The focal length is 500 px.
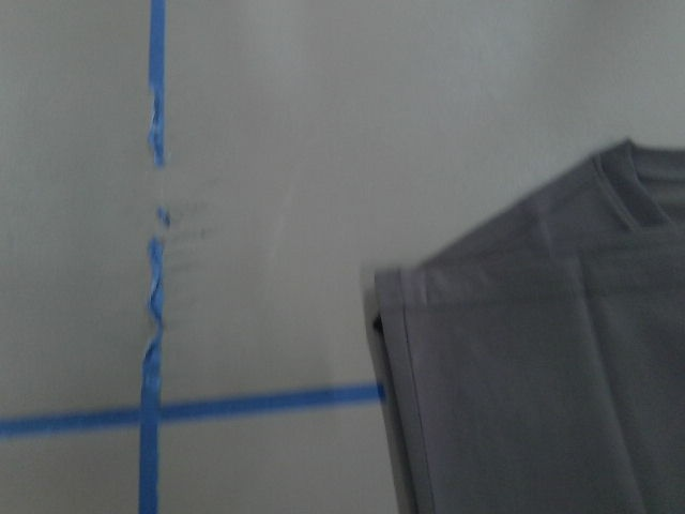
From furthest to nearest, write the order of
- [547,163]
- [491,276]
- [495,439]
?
[547,163], [491,276], [495,439]

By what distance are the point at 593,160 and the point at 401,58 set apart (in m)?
0.13

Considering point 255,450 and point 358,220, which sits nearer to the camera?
point 255,450

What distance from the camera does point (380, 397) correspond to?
255mm

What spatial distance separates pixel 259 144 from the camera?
0.30 m

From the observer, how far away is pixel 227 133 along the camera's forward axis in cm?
30.2

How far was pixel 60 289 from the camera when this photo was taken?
10.73 inches

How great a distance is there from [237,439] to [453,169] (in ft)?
0.63

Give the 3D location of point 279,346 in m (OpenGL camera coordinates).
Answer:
(-0.033, -0.046, -0.263)

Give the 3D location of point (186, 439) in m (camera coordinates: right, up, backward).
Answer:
(-0.078, -0.090, -0.249)

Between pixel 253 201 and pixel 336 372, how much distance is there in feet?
0.35

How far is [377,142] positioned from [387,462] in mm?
179

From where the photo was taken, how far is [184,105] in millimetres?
308

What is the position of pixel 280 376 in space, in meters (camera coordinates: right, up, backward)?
(-0.032, -0.060, -0.258)

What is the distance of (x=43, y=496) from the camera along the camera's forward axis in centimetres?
24.1

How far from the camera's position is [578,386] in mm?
255

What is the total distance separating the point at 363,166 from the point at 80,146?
17.1 cm

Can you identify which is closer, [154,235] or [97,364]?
[97,364]

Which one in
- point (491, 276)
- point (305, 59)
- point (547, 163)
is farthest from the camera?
point (305, 59)

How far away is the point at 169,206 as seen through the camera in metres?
0.29

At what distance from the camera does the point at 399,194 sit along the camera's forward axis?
289 mm

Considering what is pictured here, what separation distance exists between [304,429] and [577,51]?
286mm

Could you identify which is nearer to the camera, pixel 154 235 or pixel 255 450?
pixel 255 450
